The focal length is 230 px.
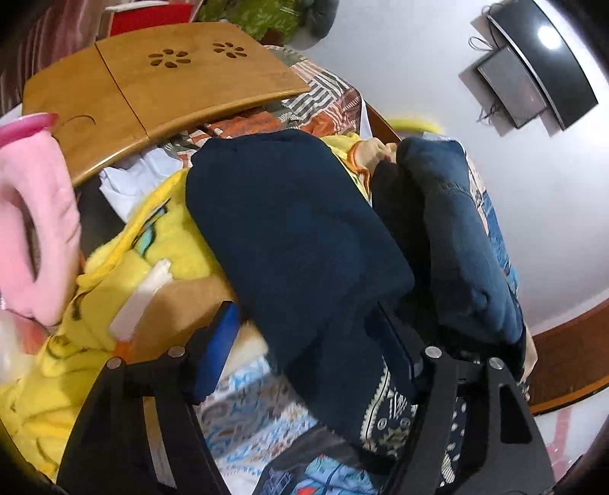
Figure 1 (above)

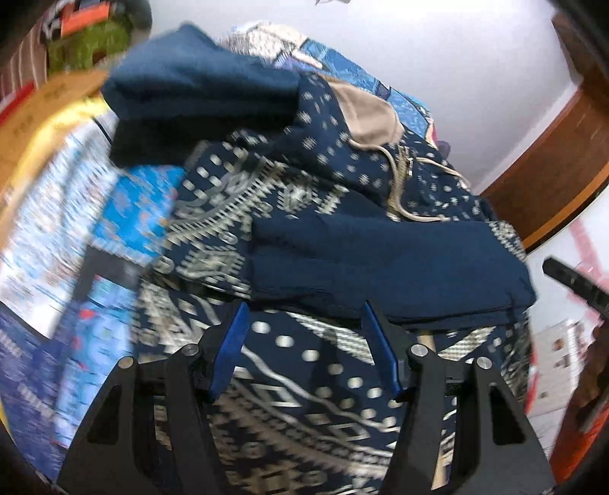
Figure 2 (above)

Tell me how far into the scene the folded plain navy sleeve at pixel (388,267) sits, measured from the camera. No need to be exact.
around 18 cm

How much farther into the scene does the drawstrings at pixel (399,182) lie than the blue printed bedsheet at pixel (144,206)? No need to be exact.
around 4 cm

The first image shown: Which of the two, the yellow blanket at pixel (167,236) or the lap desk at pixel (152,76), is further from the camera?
the lap desk

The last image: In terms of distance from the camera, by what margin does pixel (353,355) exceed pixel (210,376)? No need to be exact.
around 9 cm

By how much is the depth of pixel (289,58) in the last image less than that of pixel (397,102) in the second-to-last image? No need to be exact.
63 cm

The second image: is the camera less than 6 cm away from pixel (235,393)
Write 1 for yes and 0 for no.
0

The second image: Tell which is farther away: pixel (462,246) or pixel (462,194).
pixel (462,194)

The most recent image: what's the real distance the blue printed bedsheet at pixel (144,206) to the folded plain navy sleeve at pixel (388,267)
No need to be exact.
around 24 cm

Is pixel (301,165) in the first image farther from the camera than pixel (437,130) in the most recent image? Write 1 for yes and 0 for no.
0

